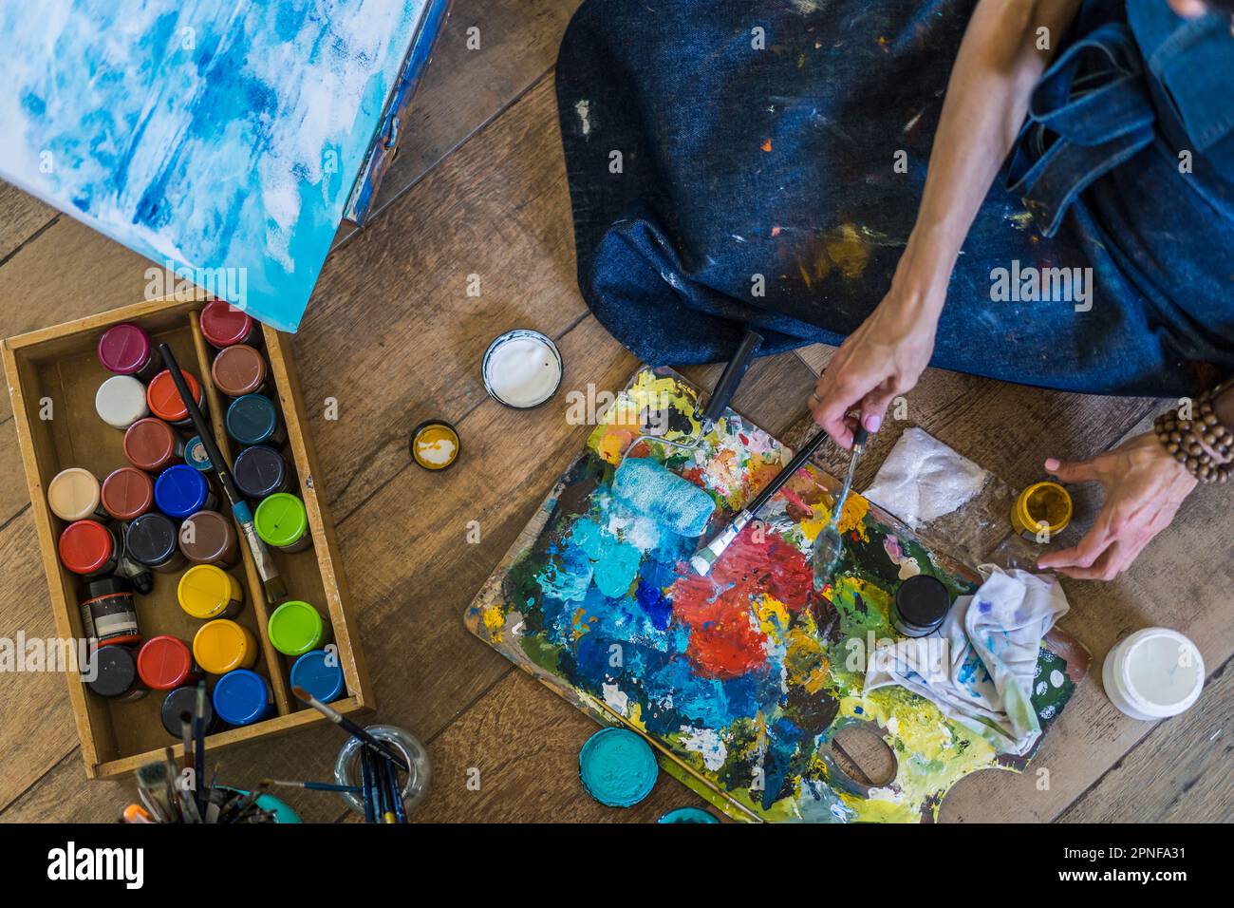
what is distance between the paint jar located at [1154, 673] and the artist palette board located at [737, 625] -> 281 millimetres
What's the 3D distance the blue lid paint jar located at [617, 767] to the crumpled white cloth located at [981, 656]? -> 257 millimetres
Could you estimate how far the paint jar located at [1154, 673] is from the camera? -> 840 millimetres
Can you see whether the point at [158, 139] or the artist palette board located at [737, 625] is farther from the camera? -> the artist palette board located at [737, 625]
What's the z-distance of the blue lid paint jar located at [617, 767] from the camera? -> 844 millimetres
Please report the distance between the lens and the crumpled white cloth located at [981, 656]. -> 845 millimetres
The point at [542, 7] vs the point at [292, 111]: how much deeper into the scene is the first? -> 143 millimetres
